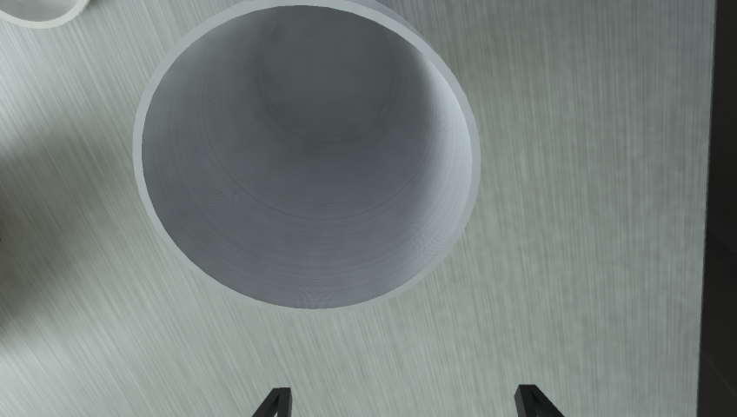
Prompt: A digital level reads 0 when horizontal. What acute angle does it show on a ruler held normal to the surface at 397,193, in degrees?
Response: 6

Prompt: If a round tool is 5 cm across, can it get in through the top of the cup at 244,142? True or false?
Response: True

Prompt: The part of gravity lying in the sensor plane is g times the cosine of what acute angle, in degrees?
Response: 63

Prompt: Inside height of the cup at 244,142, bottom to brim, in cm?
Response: 11

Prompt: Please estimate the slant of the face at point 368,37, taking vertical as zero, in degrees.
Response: 90

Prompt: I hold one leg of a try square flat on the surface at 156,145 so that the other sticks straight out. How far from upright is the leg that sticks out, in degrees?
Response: 89

